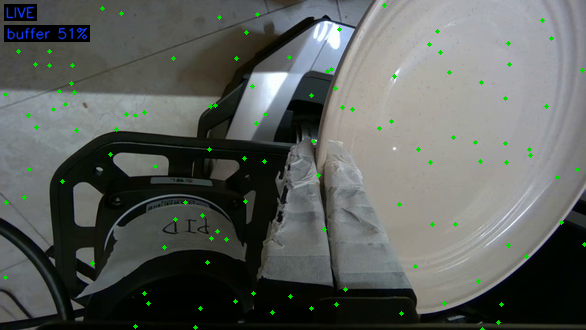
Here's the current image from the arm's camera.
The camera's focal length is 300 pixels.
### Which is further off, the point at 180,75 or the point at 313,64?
point at 180,75

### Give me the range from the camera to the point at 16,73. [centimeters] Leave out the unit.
60.0

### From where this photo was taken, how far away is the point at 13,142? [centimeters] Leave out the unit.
64.1

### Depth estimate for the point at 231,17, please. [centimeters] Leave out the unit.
69.5

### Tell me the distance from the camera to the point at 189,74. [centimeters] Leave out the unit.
71.2

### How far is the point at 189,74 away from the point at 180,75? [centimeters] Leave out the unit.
2.0

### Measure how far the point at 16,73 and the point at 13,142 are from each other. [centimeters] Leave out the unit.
15.0

